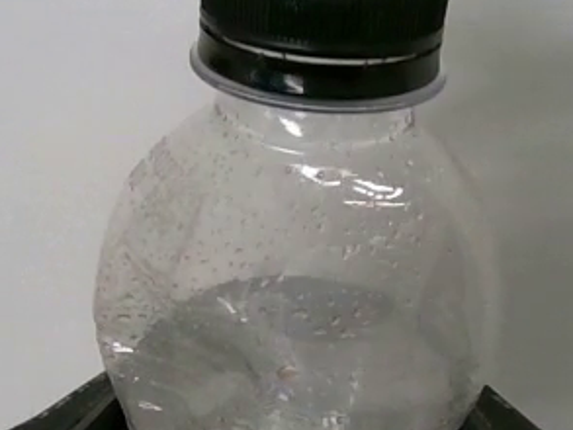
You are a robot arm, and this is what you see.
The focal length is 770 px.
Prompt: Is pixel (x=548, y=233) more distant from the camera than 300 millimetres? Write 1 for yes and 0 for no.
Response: 0

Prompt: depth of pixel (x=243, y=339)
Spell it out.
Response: Ninety-six millimetres.

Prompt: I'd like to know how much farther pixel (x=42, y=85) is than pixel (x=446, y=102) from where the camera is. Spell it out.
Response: Thirty-four millimetres.

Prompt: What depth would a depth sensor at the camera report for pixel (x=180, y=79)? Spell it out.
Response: Two hundred five millimetres.

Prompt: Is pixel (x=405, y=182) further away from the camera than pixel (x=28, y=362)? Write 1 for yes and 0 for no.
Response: 0

